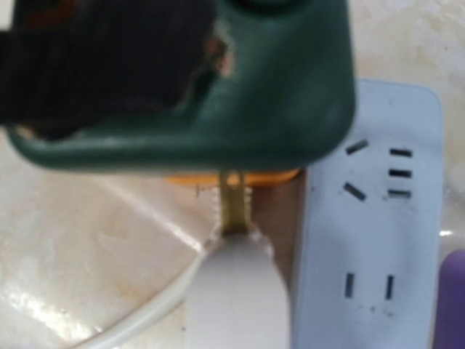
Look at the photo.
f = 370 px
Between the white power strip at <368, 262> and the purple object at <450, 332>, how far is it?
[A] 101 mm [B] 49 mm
B
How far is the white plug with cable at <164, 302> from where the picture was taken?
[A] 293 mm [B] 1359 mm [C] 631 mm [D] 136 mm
D
